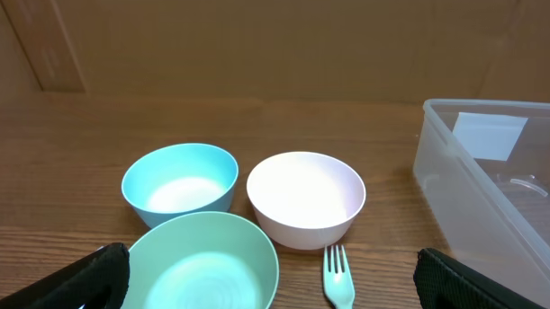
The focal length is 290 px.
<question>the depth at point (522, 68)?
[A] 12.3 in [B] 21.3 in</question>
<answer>[B]</answer>
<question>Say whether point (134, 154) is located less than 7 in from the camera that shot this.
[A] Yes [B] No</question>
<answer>[B]</answer>
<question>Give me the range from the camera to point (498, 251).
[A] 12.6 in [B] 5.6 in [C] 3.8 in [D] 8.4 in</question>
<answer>[D]</answer>
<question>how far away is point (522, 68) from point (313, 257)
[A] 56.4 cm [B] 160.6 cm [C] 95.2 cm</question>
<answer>[A]</answer>
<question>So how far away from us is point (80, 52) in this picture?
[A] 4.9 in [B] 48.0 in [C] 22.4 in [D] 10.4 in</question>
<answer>[C]</answer>
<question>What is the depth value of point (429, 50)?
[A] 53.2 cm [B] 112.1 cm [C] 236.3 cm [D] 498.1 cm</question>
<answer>[A]</answer>
